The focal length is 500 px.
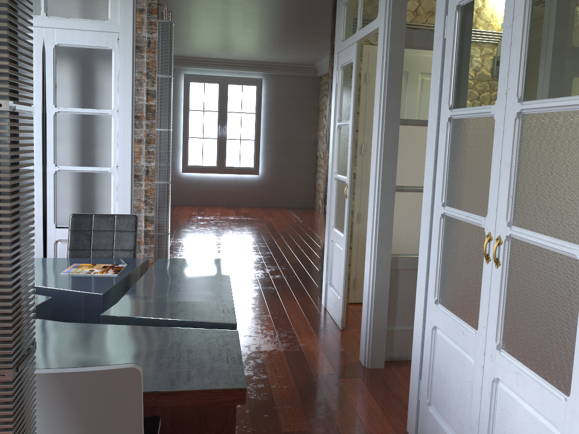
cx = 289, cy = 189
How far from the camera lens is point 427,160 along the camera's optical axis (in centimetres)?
240

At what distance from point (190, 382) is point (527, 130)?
1.39 meters

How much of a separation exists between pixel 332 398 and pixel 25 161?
298 cm

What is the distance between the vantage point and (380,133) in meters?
3.10

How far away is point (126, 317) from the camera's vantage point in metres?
2.18

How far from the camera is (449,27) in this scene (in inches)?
87.8

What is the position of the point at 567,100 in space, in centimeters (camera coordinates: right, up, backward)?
(83, 26, -149)

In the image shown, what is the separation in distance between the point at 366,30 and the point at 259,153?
7110 mm

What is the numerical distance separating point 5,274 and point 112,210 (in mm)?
3216

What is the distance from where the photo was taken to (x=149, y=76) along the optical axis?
3.74 meters

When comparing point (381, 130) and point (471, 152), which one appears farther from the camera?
point (381, 130)

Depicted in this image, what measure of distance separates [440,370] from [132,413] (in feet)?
4.98

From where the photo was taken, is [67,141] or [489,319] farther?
[67,141]

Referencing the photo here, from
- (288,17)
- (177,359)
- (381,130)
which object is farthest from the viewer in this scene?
(288,17)

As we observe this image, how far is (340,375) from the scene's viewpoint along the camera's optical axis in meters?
3.13

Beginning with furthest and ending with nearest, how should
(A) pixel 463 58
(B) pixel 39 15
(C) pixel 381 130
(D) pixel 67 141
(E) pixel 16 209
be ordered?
(D) pixel 67 141, (B) pixel 39 15, (C) pixel 381 130, (A) pixel 463 58, (E) pixel 16 209

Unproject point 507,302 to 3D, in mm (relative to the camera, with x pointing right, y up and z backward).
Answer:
(774, -402, -1778)

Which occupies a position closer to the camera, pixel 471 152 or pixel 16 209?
pixel 16 209

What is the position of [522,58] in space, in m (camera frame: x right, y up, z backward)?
(0.80, 0.45, -1.72)

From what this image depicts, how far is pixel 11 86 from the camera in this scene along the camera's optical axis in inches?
28.2

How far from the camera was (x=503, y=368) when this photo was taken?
5.79 ft

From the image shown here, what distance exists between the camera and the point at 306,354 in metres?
3.41

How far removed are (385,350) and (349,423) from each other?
83 centimetres
